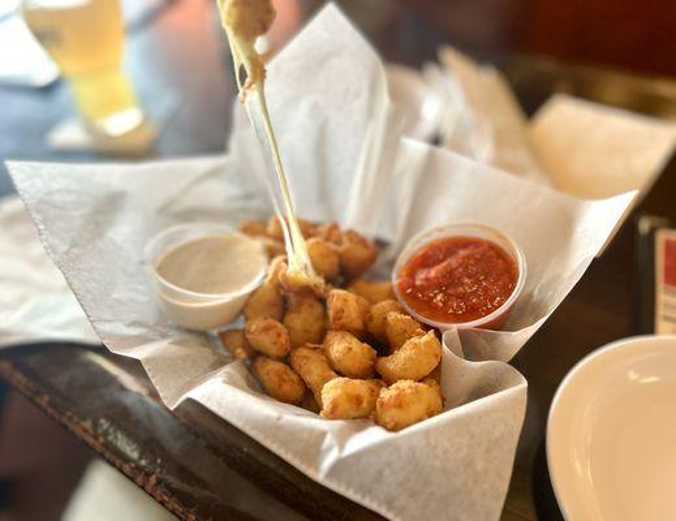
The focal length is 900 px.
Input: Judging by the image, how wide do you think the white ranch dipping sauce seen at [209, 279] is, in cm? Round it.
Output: Around 6cm across.
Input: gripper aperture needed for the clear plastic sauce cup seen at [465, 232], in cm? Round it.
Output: About 7cm.
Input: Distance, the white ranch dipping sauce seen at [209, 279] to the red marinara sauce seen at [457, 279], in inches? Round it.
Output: It comes to 5in.
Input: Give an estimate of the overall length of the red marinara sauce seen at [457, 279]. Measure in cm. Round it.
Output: It measures roughly 6cm.
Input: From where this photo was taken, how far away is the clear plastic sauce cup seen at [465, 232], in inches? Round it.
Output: Around 19in.
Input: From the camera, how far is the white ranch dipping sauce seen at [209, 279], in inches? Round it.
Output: Somewhere near 19in.
